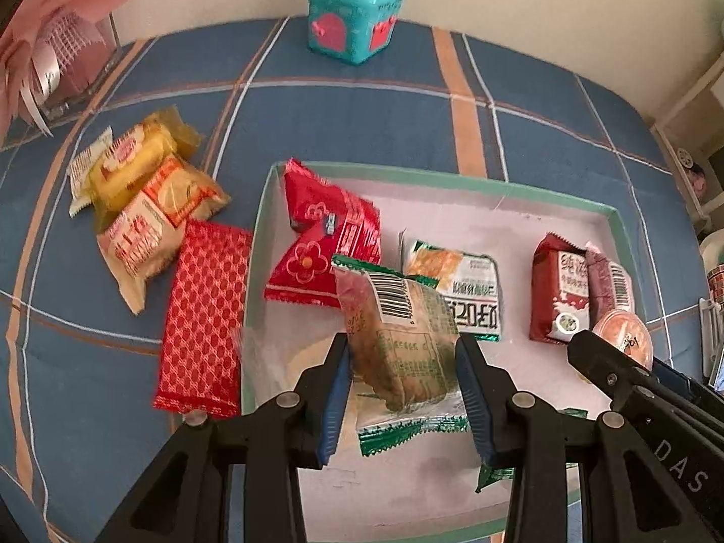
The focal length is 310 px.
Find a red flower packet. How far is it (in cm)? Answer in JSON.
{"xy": [323, 239], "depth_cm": 14.5}
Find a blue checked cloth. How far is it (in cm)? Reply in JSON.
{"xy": [354, 118], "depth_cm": 23.1}
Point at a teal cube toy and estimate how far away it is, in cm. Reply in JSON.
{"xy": [354, 17], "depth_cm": 21.0}
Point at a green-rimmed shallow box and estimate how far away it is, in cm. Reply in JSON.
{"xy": [619, 229], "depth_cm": 23.1}
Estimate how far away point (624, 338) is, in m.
0.127
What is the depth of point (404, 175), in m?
0.196
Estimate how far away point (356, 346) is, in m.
0.107
